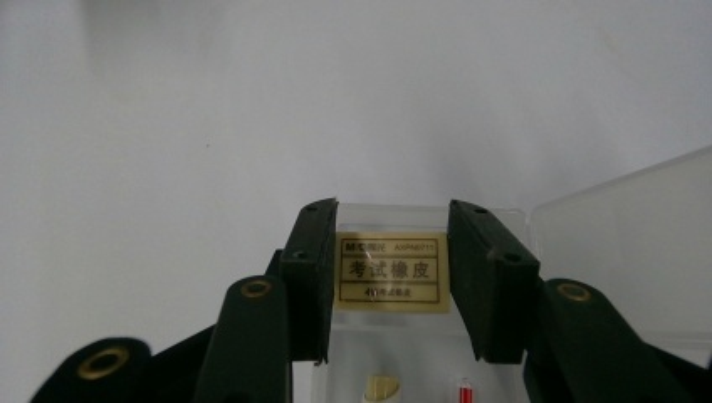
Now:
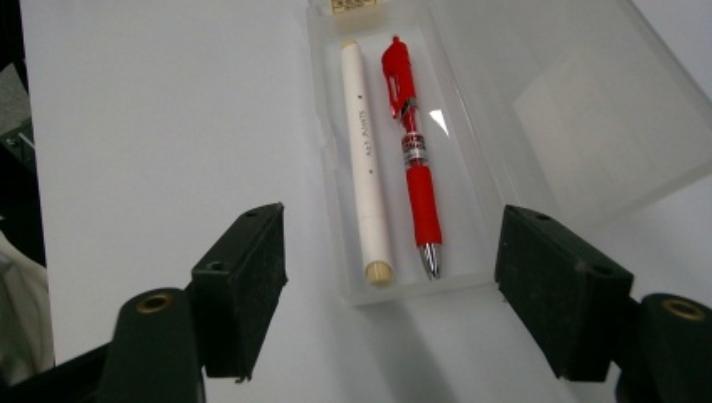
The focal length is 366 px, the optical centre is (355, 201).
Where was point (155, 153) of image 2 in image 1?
out of view
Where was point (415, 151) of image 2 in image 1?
out of view
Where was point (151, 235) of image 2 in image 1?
out of view
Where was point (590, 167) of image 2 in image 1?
out of view
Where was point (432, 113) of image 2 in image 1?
out of view
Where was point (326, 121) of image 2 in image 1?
out of view
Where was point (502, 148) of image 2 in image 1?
out of view
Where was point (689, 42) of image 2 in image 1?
out of view
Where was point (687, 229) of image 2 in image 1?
out of view
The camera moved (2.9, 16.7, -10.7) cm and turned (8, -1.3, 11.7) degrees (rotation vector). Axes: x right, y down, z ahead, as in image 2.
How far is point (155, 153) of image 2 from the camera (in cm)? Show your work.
In image 1: out of view, so can't triangulate
Estimated depth: about 21.5 cm
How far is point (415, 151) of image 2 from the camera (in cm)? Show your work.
In image 1: out of view, so can't triangulate
Estimated depth: about 17.5 cm
